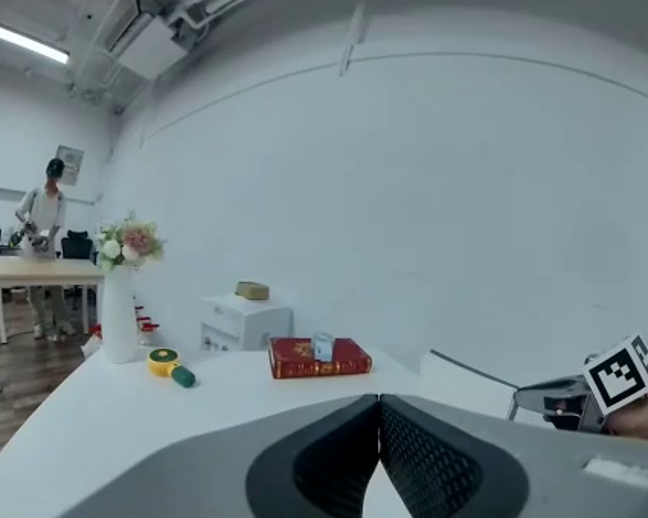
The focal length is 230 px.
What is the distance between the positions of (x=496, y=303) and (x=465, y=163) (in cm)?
57.5

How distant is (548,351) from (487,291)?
0.348 meters

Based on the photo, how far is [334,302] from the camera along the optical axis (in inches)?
39.95

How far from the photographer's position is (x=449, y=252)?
31.05 inches

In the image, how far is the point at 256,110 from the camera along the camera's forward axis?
1427 millimetres

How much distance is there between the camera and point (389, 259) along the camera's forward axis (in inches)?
35.67

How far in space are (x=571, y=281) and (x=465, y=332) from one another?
464mm

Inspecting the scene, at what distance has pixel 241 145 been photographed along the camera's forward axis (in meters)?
1.450

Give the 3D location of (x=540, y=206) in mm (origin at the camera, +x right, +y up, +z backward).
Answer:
(795, 221, -620)

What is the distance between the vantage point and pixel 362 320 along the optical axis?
94.4 cm

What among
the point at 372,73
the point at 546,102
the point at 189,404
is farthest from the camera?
the point at 372,73

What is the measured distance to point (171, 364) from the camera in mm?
486

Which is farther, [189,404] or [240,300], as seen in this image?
[240,300]

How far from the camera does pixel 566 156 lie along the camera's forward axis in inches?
22.24

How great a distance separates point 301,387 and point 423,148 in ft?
3.232

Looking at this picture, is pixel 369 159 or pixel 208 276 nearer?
pixel 369 159

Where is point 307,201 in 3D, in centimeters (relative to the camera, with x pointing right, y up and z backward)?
(-8.6, 27.8, -113.5)

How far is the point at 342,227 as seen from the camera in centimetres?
102.6

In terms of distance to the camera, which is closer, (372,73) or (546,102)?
(546,102)

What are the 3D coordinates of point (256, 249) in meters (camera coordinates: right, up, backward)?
(-0.365, 0.055, -1.277)

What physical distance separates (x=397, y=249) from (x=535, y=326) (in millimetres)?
630

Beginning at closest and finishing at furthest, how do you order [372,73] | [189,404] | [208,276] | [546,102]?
[189,404] → [546,102] → [372,73] → [208,276]

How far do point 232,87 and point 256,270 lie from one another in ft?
4.994
